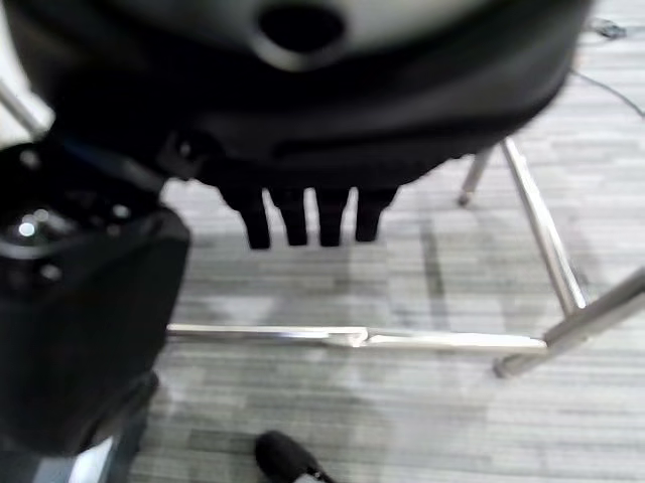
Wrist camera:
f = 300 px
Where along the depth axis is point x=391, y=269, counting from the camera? 25 inches
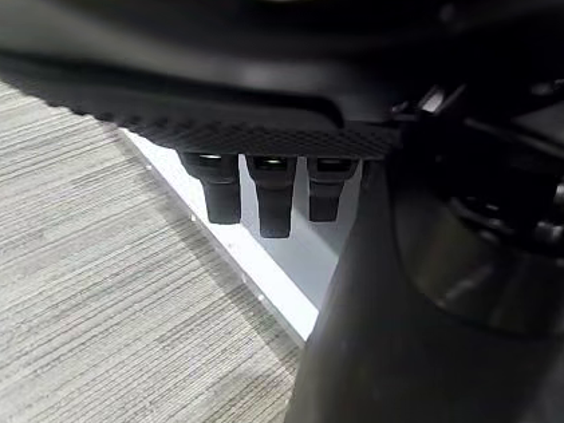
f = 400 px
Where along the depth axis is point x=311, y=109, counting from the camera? 2 inches
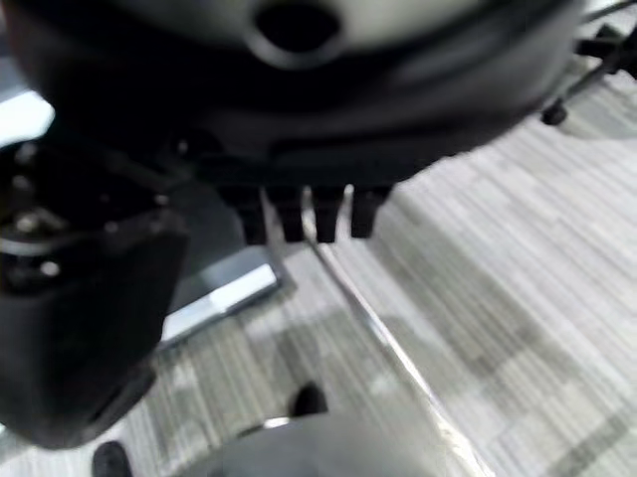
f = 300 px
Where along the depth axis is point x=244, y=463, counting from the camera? 7 inches
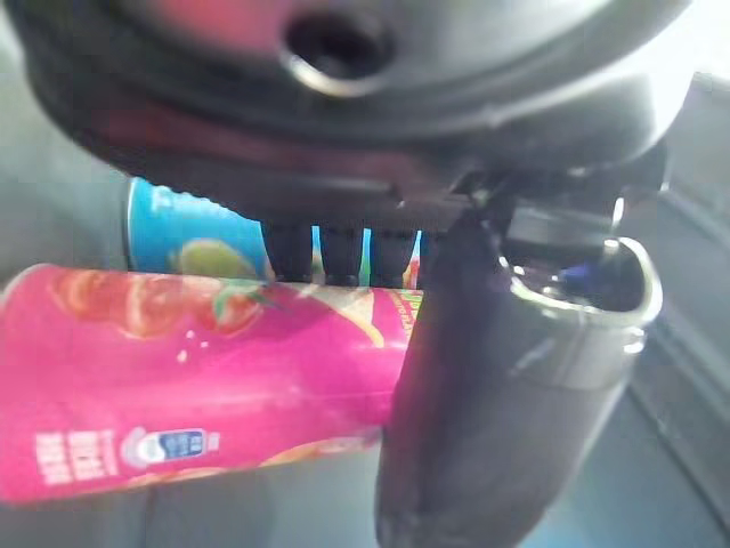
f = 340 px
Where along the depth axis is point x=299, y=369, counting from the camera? 4 inches
